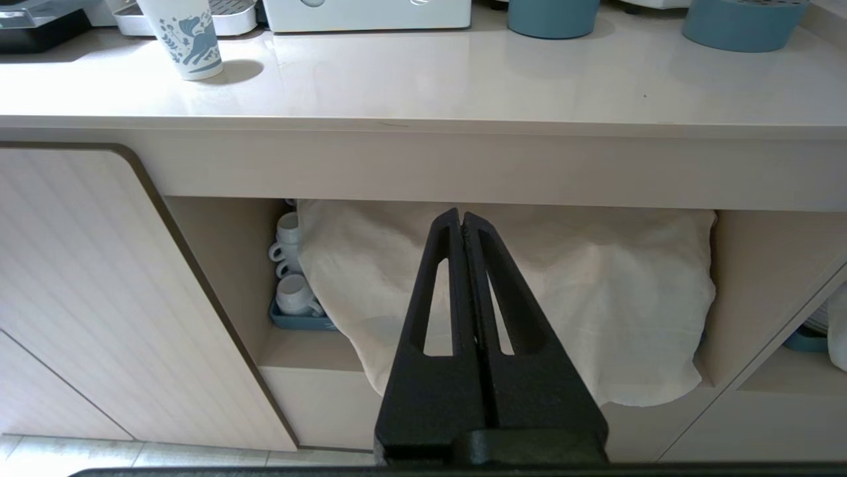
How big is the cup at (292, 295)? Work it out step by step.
Physical size ≈ 8.3 cm
Edges: (282, 277), (304, 314)
Apparent size = sqrt((304 - 282)^2 + (314 - 277)^2) = 43 px
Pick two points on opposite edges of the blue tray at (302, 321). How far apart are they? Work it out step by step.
Physical size ≈ 12.0 cm
Edges: (269, 311), (327, 330)
Apparent size = sqrt((327 - 269)^2 + (330 - 311)^2) = 61 px
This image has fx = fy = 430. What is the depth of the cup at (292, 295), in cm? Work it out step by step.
Depth = focal length * physical size / apparent size = 430 * 8.3 / 43 = 83.0 cm
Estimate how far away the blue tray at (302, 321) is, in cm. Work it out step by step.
Depth = focal length * physical size / apparent size = 430 * 12.0 / 61 = 84.6 cm
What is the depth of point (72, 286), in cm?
66.1
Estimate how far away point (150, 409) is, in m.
0.952
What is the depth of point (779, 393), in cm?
73.6
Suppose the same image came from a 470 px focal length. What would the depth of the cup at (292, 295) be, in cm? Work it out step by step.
Depth = focal length * physical size / apparent size = 470 * 8.3 / 43 = 90.7 cm
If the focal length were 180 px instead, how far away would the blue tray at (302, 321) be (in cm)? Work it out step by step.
Depth = focal length * physical size / apparent size = 180 * 12.0 / 61 = 35.4 cm
